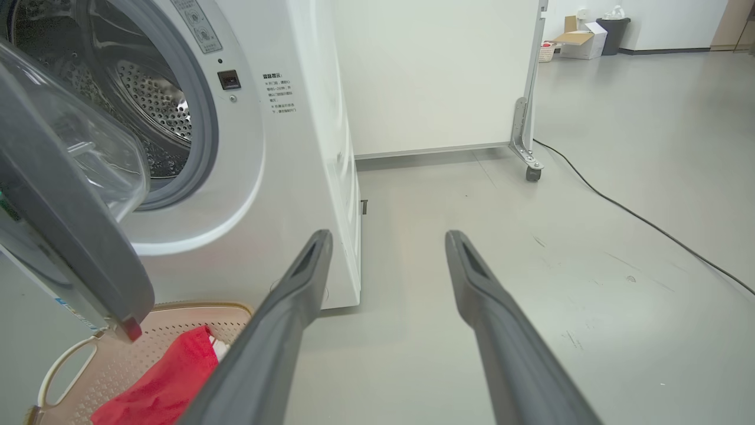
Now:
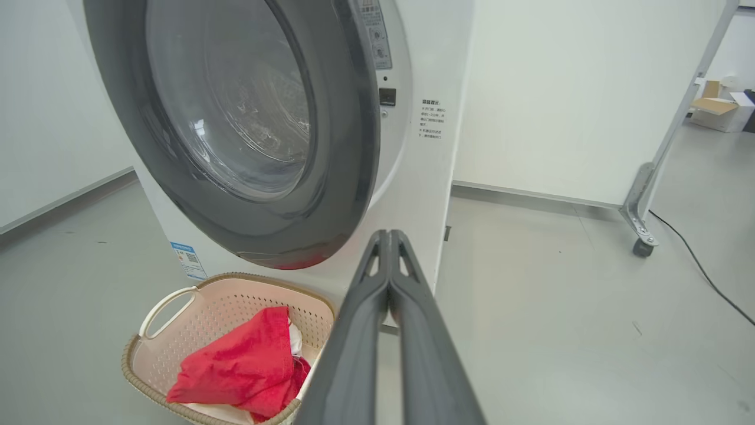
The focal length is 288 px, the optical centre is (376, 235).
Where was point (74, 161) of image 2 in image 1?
out of view
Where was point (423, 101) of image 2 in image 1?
[264, 76]
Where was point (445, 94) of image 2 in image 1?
[284, 65]
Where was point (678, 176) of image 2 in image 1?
[555, 106]
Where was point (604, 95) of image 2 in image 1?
[467, 44]
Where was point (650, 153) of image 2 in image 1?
[520, 89]
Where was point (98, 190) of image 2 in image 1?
out of view
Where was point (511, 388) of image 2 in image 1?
[444, 328]
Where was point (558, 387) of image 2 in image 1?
hidden
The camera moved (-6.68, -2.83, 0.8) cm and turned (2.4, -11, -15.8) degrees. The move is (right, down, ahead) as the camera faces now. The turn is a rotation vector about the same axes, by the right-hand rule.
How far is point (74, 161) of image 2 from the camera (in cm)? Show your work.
Match in image 1: out of view, so can't triangulate
Depth by eye ≈ 90.7 cm
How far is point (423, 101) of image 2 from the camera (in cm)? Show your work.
Match in image 1: (264, 76)
Lens distortion: small
Corrected for the turn = (264, 76) rotated by (-2.4, 11, 15.8) degrees = (367, 82)
Shift in x = 367 - 423 = -56 px
Pixels from centre = 367 - 376 = -9 px
Depth = (focal length * move right - pixels from centre * move ahead) / shift = (288 * (-6.68) - (-9) * 0.8) / (-56) = (-1923.84 - (-7.2)) / (-56) = -1916.64 / (-56) = 34.2 cm
